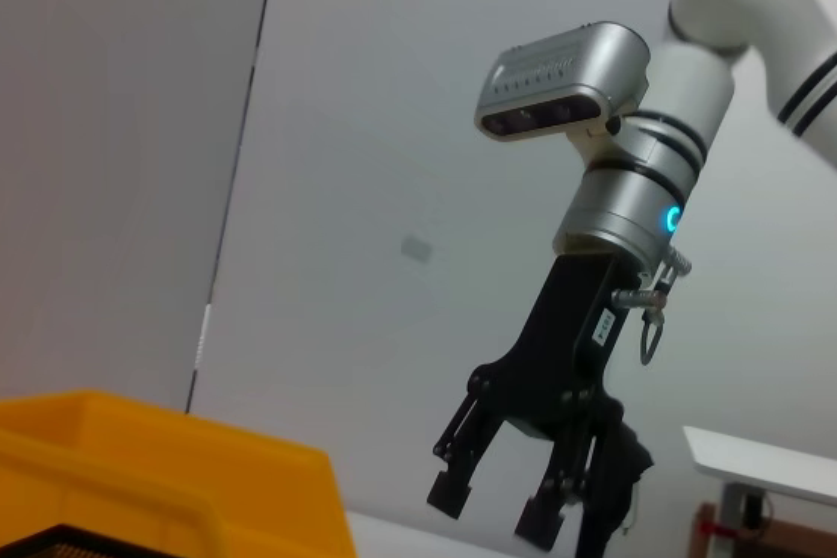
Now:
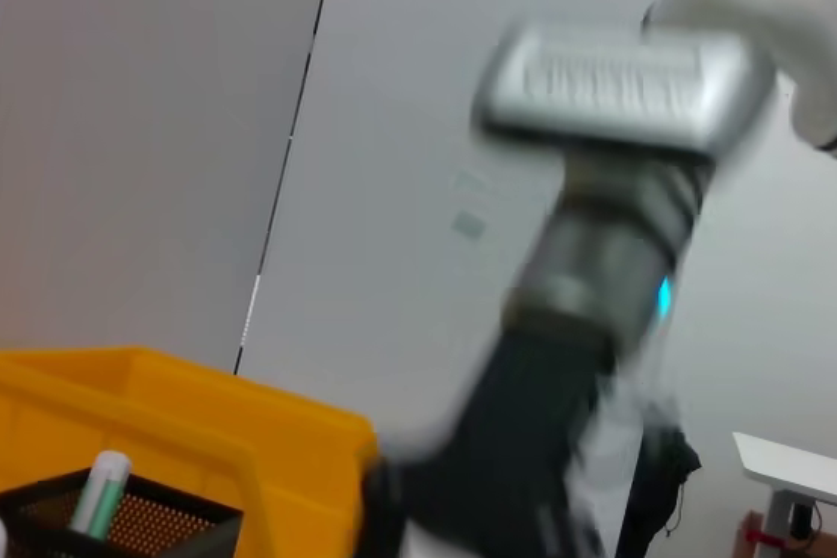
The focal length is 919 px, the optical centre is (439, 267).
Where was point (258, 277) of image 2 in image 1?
[208, 305]
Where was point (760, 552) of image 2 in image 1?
[714, 543]
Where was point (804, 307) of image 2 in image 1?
[746, 301]
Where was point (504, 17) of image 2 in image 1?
[442, 42]
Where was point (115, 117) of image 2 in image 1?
[57, 162]
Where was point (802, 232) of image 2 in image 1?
[741, 228]
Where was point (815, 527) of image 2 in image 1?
[766, 516]
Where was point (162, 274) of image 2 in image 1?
[111, 314]
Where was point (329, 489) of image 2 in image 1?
[290, 525]
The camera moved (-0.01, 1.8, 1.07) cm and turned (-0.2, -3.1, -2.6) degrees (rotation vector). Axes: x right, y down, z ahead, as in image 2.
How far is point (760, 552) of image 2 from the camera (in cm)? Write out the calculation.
Same point in image 1: (714, 543)
Lens distortion: small
Corrected for the turn = (714, 543) rotated by (0.2, 3.1, 2.6) degrees = (756, 558)
Disparity in y = 558 − 552 = 6 px, too small to triangulate
Depth by eye ≈ 197.2 cm
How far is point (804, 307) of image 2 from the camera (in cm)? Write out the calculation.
Same point in image 1: (746, 301)
Lens distortion: small
Corrected for the turn = (746, 301) rotated by (0.2, 3.1, 2.6) degrees = (800, 314)
Disparity in y = 314 − 307 = 7 px, too small to triangulate
Depth by eye ≈ 241.9 cm
